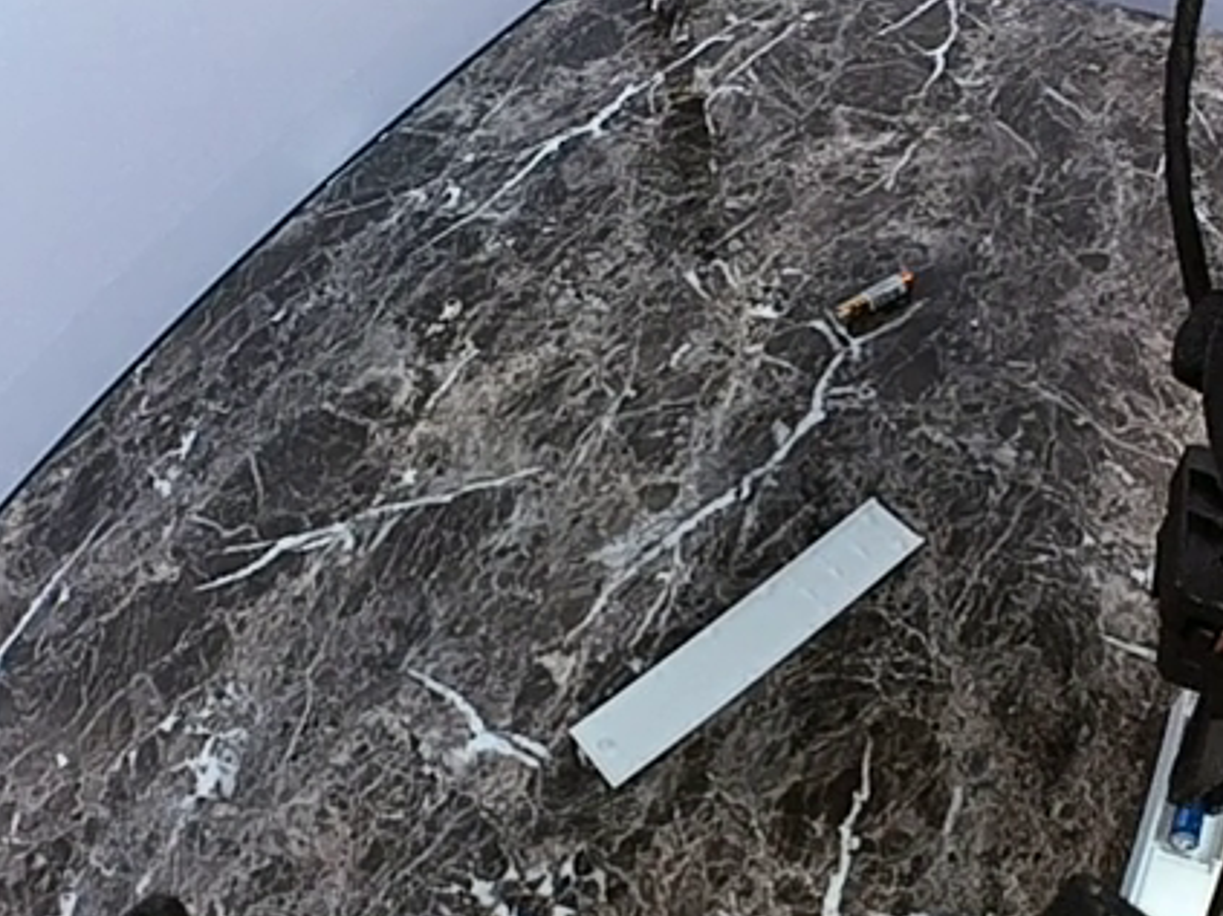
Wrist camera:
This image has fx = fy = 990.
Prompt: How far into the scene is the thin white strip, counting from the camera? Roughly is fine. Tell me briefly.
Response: Roughly 365 mm from the viewpoint.

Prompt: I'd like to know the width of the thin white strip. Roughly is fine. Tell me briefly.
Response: I'd estimate 28 mm.

